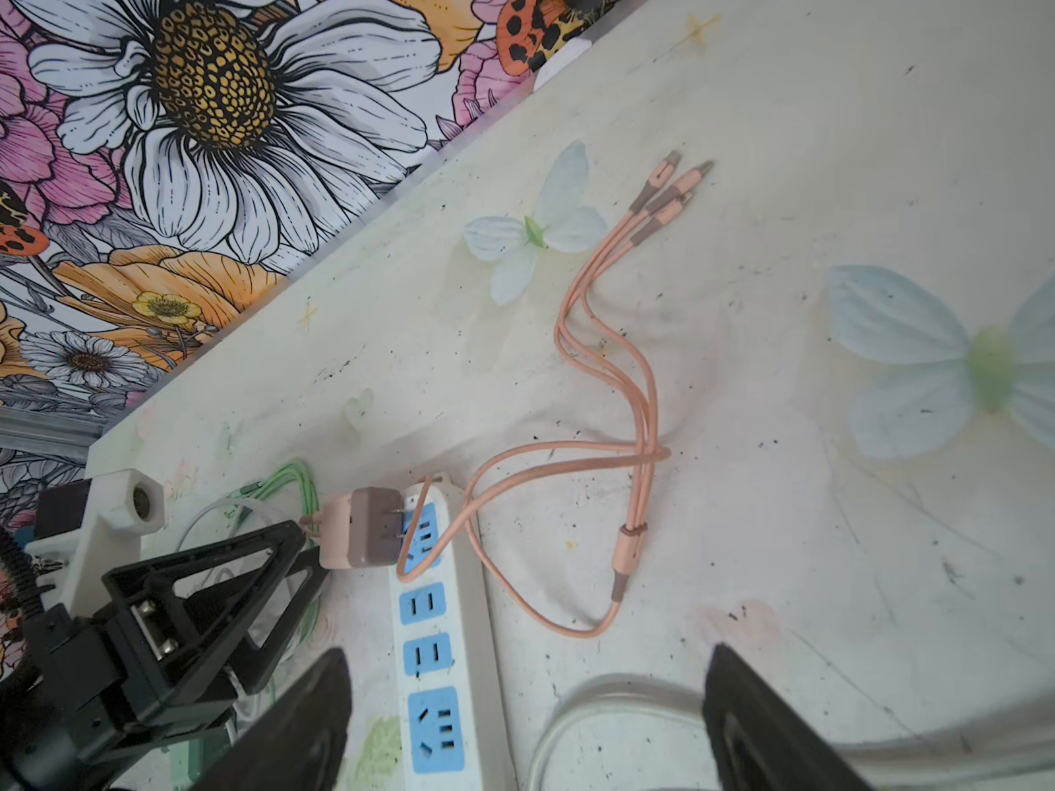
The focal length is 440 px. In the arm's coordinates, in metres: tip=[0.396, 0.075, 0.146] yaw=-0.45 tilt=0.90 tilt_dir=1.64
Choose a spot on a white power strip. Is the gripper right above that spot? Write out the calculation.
White power strip: at (438, 658)
Spot straight below the gripper: (677, 609)
Error right in the image ≈ -0.119 m
Error up in the image ≈ -0.025 m
Image right, in the arm's axes = (cos(yaw), sin(yaw)) = (cos(-0.45), sin(-0.45)) = (0.900, -0.435)
Image up, in the arm's axes = (-sin(yaw), cos(yaw)) = (0.435, 0.900)
Move = error right × image right + error up × image up = -0.119 × (0.900, -0.435) + (-0.025) × (0.435, 0.900) = (-0.118, 0.029) m
Target = tip + move = (0.396, 0.075) + (-0.118, 0.029) = (0.278, 0.104) m
Distance to move = √((-0.118)² + 0.029²) = 0.122 m
Lined up (within 0.02 m)? 0.122 ≥ 0.02, so no
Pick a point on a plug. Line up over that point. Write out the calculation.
Plug: at (355, 528)
Spot straight below the gripper: (677, 609)
Error right in the image ≈ -0.159 m
Error up in the image ≈ 0.037 m
Image right, in the arm's axes = (cos(yaw), sin(yaw)) = (cos(-0.45), sin(-0.45)) = (0.900, -0.435)
Image up, in the arm's axes = (-sin(yaw), cos(yaw)) = (0.435, 0.900)
Move = error right × image right + error up × image up = -0.159 × (0.900, -0.435) + 0.037 × (0.435, 0.900) = (-0.127, 0.102) m
Target = tip + move = (0.396, 0.075) + (-0.127, 0.102) = (0.269, 0.177) m
Distance to move = √((-0.127)² + 0.102²) = 0.163 m
Lined up to begin with (within 0.02 m)? 0.163 ≥ 0.02, so no
